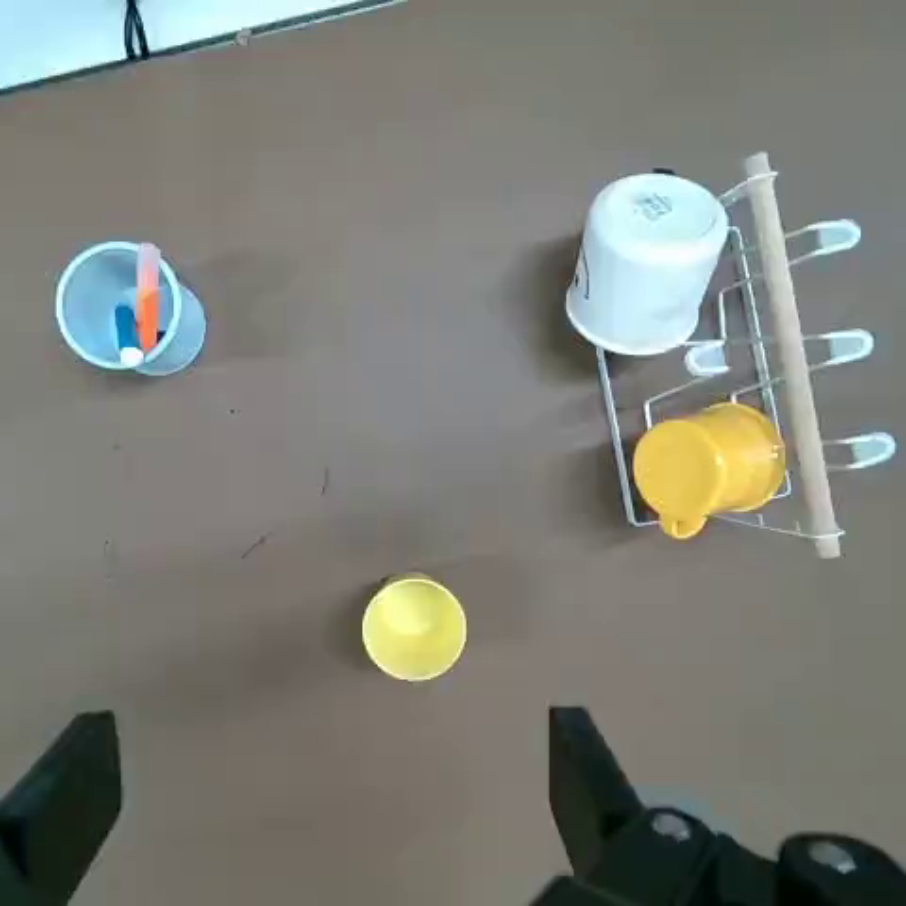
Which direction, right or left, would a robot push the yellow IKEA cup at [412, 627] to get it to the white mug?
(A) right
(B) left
A
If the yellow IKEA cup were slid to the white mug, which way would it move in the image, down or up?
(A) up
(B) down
A
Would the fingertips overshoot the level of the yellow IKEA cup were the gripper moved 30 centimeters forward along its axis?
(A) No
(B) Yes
A
